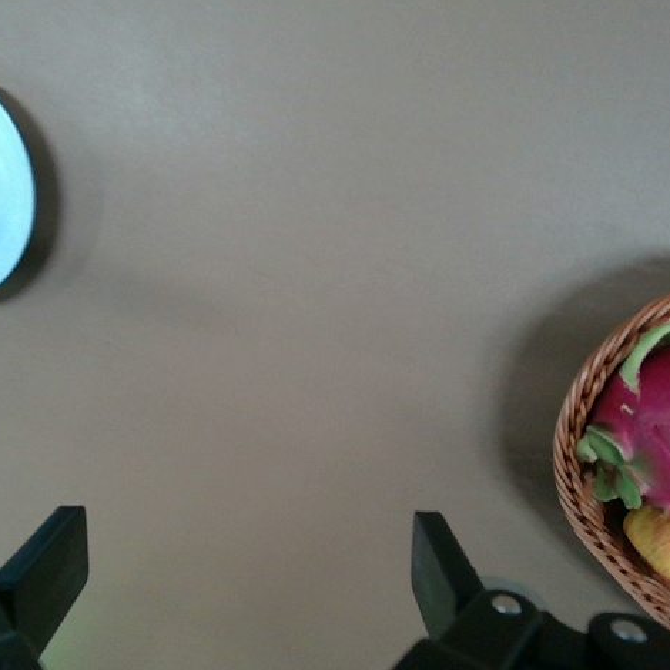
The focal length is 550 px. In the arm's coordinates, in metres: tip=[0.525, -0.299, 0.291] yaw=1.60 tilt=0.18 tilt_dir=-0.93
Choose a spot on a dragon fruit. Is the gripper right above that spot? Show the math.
Dragon fruit: pixel (659, 441)
Going straight down, the gripper lands at: (326, 341)
Gap right in the picture ≈ 0.203 m
Gap up in the picture ≈ -0.035 m
Picture right, in the arm's axes = (cos(yaw), sin(yaw)) = (cos(1.60), sin(1.60)) = (-0.029, 1.000)
Picture up, in the arm's axes = (-sin(yaw), cos(yaw)) = (-1.000, -0.029)
Move = gap right × picture right + gap up × picture up = 0.203 × (-0.029, 1.000) + (-0.035) × (-1.000, -0.029) = (0.029, 0.204) m
New position = tip + move = (0.525, -0.299) + (0.029, 0.204) = (0.554, -0.095) m
Length of the move = √(0.029² + 0.204²) = 0.206 m
Lined up (within 0.02 m)? 0.206 ≥ 0.02, so no
